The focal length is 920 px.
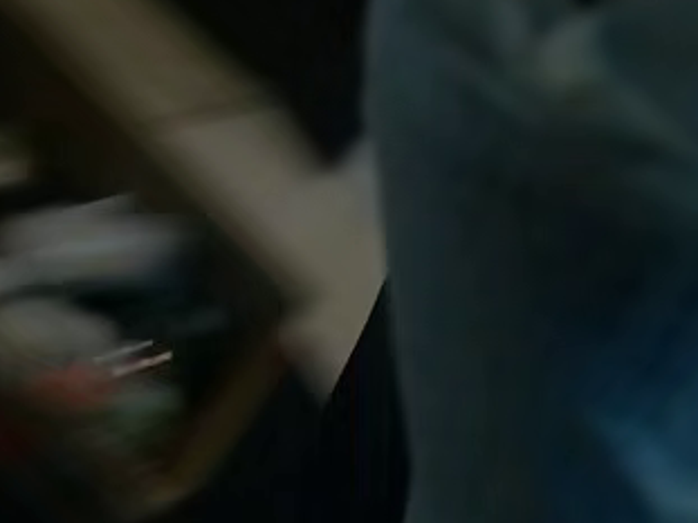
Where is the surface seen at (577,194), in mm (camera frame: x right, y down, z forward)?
(15, -4, 57)

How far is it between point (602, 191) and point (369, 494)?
0.177ft

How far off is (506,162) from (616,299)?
0.038ft

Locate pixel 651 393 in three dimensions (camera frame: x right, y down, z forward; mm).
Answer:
(21, 9, 62)

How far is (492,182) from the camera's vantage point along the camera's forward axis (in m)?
0.061

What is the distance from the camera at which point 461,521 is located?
7.9cm

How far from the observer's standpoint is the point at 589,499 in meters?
0.068

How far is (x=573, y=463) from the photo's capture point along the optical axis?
6.7 cm

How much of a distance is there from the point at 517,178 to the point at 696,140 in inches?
0.46

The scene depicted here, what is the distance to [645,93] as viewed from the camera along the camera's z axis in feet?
0.182

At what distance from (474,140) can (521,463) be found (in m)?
0.025

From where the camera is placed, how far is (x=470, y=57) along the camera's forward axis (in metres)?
0.060

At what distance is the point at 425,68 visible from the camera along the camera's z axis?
0.063 m

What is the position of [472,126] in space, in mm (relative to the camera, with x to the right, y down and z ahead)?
(8, -9, 61)

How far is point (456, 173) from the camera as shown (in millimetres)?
63

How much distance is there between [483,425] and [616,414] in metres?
0.011

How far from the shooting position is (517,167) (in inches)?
2.33
